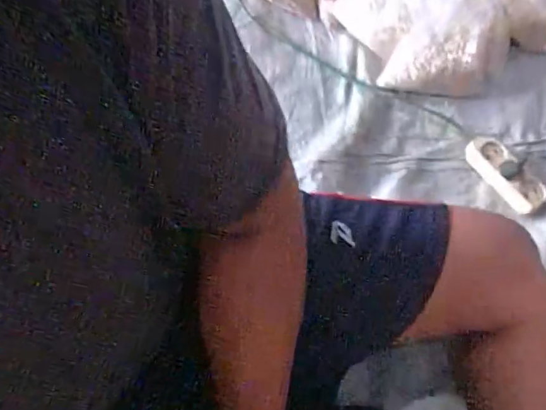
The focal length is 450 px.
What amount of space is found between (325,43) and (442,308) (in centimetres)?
58.7

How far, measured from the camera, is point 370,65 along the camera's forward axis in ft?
2.655

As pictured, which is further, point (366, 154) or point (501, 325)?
point (366, 154)

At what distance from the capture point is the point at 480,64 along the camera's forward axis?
0.749 meters

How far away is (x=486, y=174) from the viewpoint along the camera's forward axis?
2.201ft

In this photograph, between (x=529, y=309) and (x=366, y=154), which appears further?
(x=366, y=154)

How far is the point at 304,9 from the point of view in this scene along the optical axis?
93.5 cm

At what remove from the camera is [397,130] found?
73.6cm

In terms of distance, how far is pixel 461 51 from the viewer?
2.433 ft

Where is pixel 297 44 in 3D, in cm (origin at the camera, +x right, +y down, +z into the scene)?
(5.1, -29.9, 88.5)

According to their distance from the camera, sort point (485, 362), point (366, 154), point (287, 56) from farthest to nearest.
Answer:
point (287, 56)
point (366, 154)
point (485, 362)

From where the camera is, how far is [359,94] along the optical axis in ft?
2.577

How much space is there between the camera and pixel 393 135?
734 mm

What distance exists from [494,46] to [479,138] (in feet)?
0.543

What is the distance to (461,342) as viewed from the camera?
0.457 metres

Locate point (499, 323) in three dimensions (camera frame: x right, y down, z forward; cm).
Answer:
(24.0, 12.5, 44.1)

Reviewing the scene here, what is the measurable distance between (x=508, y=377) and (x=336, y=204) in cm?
26.1

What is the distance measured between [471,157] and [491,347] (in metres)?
0.346

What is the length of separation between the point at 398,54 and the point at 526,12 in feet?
0.809

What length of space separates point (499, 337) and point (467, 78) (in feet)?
1.586

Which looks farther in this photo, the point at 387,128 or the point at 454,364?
the point at 387,128

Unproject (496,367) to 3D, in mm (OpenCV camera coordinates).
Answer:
(240, 173, 442)

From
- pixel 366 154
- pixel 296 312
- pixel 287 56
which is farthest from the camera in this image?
pixel 287 56
